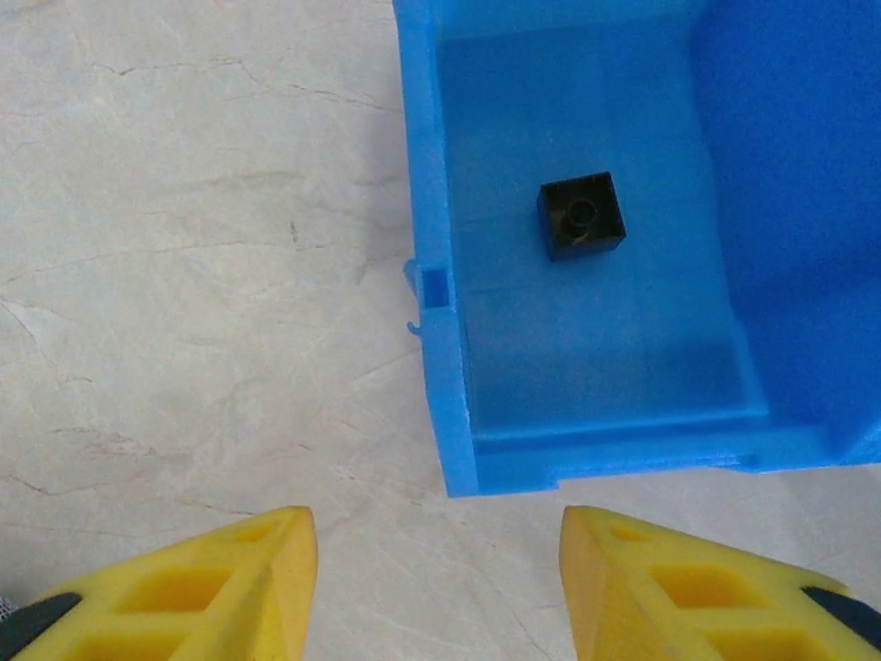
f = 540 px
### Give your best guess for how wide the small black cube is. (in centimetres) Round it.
3 cm

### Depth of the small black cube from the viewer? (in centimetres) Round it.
25 cm

